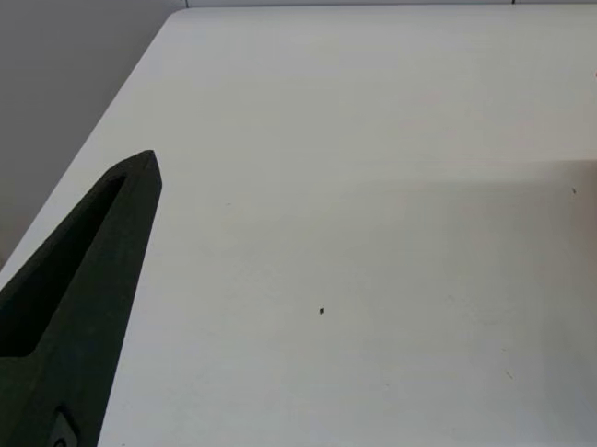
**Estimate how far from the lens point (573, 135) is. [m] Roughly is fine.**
0.48 m.

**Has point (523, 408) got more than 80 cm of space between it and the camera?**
No.

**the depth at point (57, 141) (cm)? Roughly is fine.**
90 cm.

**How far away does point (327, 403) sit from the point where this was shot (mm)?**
323 mm.

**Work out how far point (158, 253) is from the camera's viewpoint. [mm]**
415 mm.

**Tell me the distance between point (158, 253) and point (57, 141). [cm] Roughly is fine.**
57 cm.

